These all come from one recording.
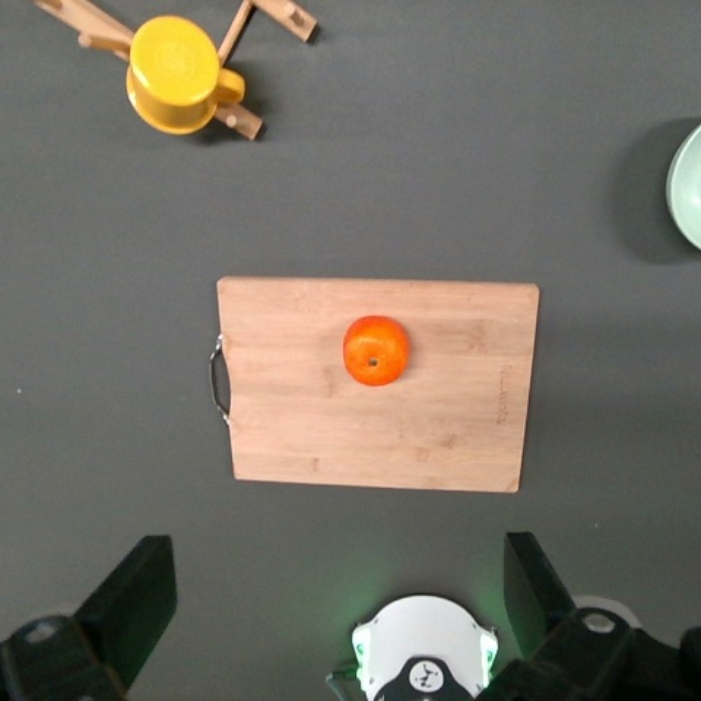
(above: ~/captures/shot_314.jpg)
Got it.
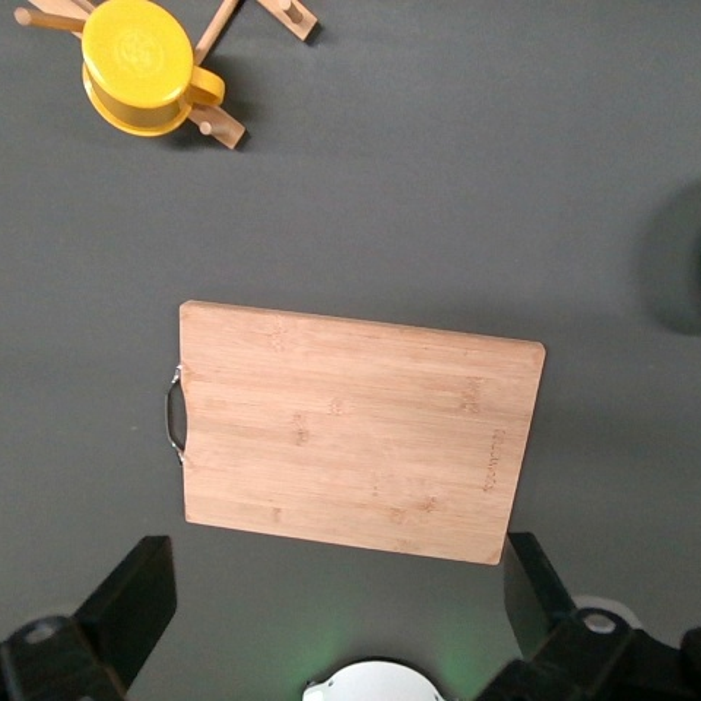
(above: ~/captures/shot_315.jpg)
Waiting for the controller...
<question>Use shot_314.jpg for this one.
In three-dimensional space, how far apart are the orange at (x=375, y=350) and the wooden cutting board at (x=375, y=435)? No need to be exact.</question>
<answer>13 cm</answer>
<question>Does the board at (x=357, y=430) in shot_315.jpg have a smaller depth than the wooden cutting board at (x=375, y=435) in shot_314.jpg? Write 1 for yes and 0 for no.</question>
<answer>1</answer>
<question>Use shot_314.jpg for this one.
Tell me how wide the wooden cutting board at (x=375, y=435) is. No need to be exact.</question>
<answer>32 cm</answer>
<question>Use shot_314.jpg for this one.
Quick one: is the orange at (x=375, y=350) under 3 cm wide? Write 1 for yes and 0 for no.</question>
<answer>0</answer>
